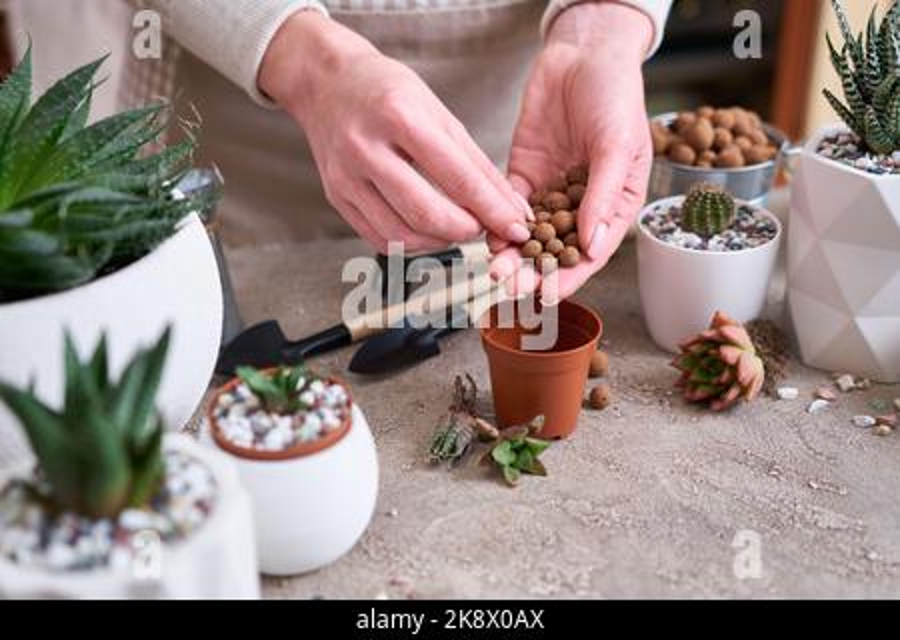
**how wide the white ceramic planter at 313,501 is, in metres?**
The white ceramic planter at 313,501: about 0.080m.

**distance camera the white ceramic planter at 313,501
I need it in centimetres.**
Somewhere near 73.0cm.

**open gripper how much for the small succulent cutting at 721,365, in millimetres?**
51mm or so.

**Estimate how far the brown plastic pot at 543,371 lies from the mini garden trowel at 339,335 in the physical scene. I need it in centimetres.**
Looks like 15.6cm.

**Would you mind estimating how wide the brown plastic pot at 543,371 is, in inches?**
Close to 2.4in.

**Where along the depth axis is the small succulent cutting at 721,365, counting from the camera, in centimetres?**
87.6cm or so.

